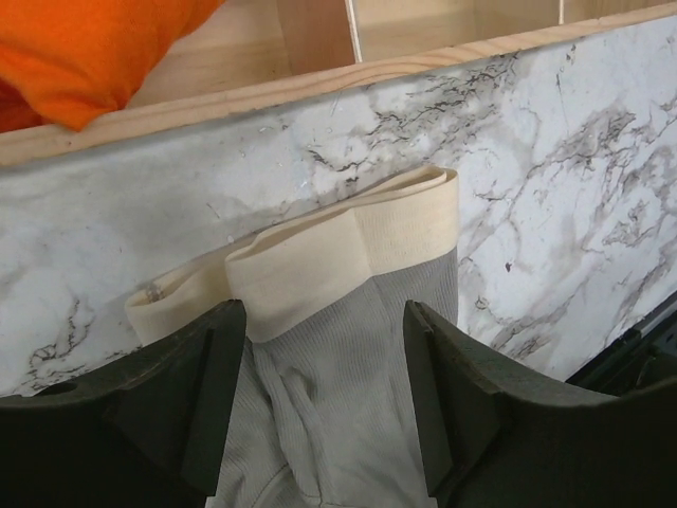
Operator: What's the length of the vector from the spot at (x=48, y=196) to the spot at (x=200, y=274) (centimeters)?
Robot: roughly 5.6cm
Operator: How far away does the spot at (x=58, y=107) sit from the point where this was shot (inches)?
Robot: Its depth is about 3.5in.
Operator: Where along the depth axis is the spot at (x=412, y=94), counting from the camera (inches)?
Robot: Roughly 8.0in.
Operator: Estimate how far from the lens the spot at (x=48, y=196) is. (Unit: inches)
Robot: The camera is 5.3in from the spot at (x=48, y=196).
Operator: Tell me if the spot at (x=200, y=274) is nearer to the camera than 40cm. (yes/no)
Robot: Yes
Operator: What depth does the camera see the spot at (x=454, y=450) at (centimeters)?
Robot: 8.7cm.
